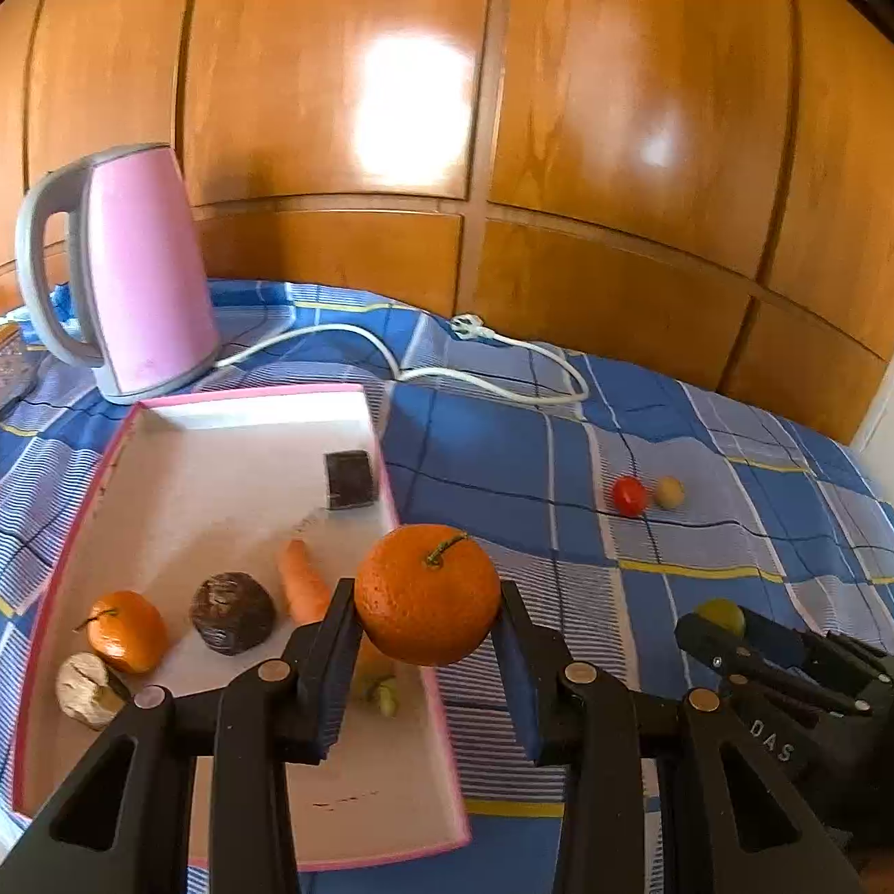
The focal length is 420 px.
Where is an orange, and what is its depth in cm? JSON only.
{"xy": [426, 584], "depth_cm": 9.7}
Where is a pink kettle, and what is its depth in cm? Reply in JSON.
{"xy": [139, 293], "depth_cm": 27.3}
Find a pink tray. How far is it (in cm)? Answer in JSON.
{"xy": [201, 482], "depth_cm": 25.3}
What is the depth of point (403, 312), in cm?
45.2
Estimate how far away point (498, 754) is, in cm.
15.1
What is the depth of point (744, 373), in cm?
45.6
